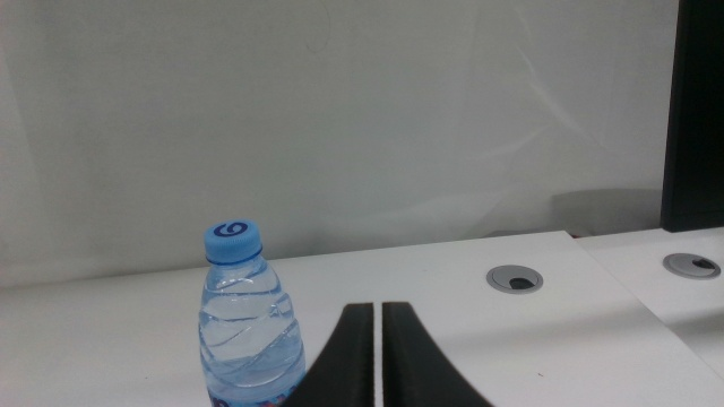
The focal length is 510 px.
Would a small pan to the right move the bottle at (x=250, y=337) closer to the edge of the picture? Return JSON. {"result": "yes"}
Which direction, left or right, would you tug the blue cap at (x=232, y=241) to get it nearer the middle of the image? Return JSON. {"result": "right"}
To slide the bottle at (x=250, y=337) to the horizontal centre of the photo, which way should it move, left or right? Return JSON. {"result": "right"}
